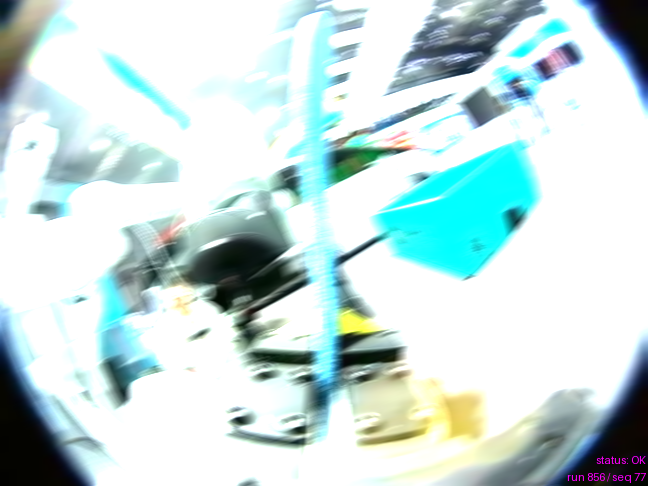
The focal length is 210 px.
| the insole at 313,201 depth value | 71 millimetres. |
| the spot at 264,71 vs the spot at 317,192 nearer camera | The spot at 317,192. |
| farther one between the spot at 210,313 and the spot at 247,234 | The spot at 210,313. |
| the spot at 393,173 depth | 761 millimetres. |
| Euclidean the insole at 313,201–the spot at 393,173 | 764 millimetres. |
